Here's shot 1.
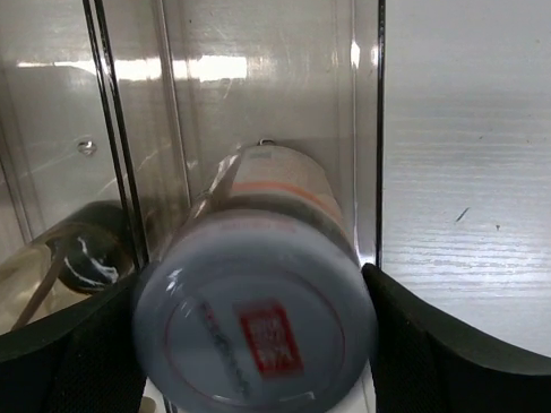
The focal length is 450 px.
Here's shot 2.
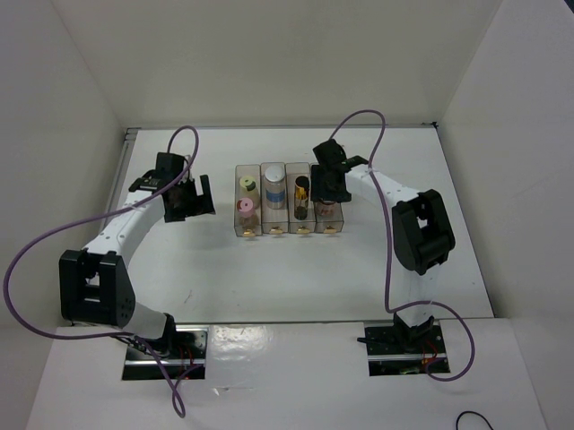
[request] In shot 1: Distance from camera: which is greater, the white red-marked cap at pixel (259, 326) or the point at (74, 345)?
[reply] white red-marked cap at pixel (259, 326)
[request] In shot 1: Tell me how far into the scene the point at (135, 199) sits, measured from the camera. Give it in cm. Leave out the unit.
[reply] 20.2
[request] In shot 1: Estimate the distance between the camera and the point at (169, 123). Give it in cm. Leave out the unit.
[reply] 19.0
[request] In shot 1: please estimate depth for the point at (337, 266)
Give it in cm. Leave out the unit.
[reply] 10.4
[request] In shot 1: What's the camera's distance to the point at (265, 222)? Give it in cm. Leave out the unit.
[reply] 10.5
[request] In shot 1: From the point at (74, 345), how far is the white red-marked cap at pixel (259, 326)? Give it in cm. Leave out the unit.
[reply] 4.1
